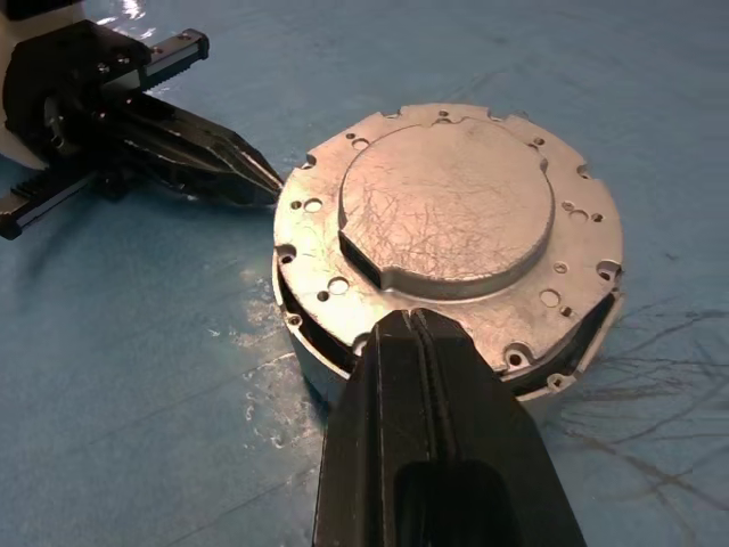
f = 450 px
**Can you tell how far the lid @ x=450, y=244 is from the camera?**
Its depth is about 10.7 cm.

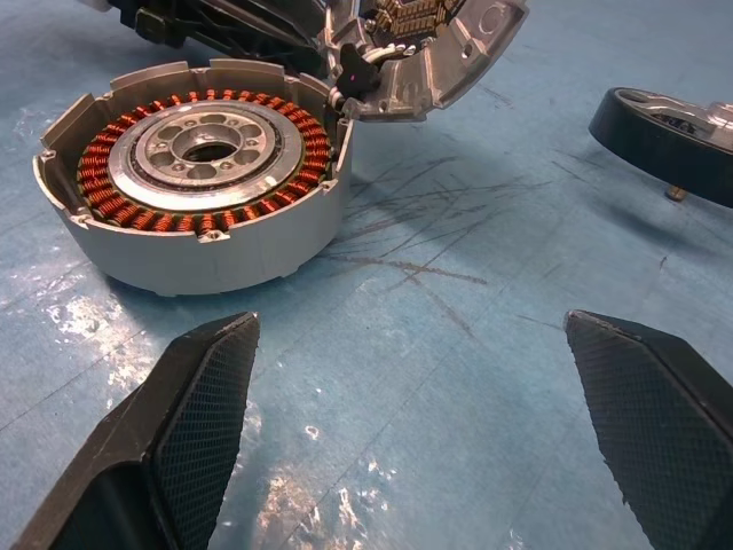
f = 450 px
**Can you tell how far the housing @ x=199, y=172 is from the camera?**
Its depth is about 13.9 cm.

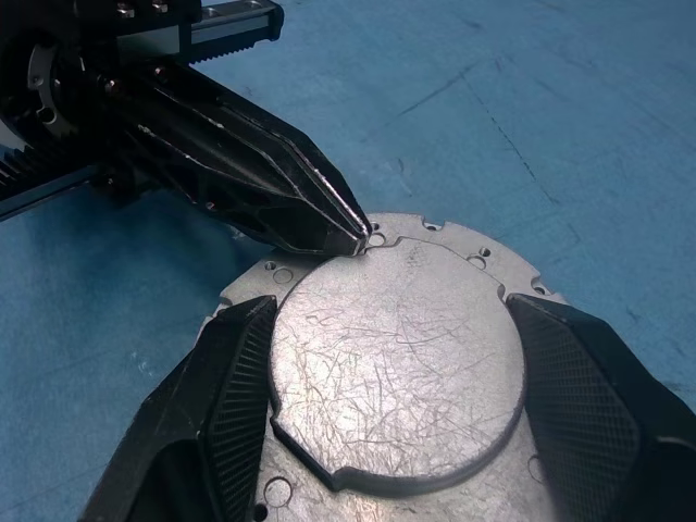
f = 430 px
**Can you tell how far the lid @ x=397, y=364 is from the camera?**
Its depth is about 8.9 cm.

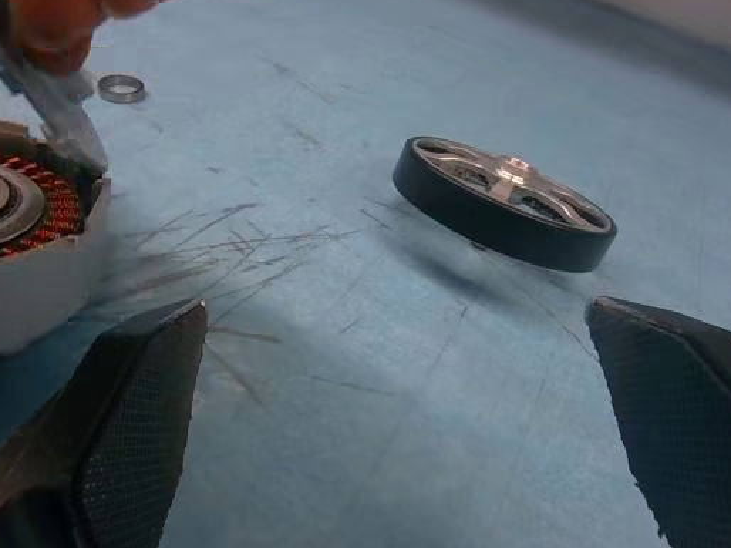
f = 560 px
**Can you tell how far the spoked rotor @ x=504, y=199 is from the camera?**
Its depth is about 19.5 cm.

